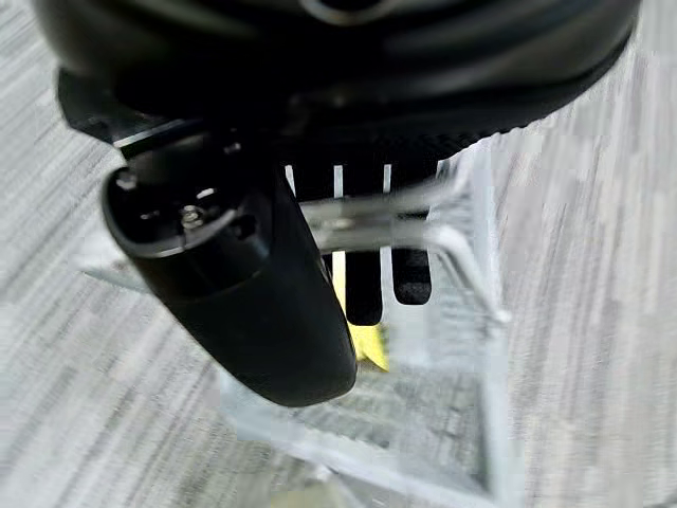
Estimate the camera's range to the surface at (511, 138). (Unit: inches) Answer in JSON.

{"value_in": 31.0}

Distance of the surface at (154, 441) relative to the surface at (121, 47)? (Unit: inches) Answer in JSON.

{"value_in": 25.3}

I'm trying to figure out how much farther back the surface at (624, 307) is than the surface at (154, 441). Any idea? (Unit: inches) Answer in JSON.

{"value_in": 3.3}

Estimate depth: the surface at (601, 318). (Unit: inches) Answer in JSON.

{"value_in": 23.8}

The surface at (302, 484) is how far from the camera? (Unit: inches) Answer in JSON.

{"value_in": 19.7}

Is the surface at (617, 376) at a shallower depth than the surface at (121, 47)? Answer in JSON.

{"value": false}

